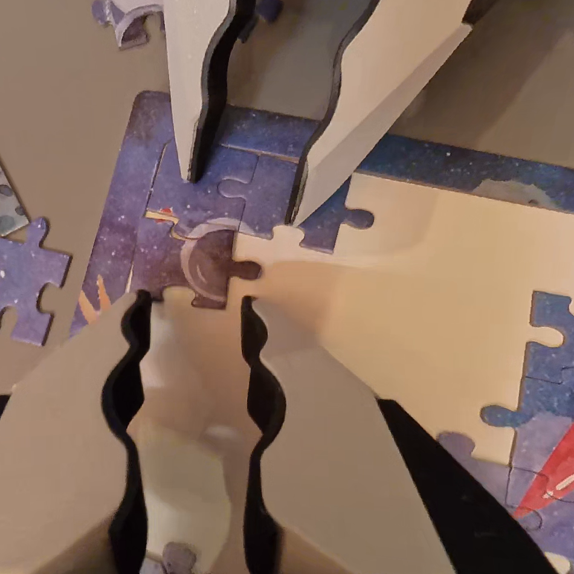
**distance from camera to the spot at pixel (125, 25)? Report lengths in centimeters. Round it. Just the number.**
18

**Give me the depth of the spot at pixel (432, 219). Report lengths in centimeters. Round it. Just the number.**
17

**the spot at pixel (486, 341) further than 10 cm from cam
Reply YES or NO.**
YES

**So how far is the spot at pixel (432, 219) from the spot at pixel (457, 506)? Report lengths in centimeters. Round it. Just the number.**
11

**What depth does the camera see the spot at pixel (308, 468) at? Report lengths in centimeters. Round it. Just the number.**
8

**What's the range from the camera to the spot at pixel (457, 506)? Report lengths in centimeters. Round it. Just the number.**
8

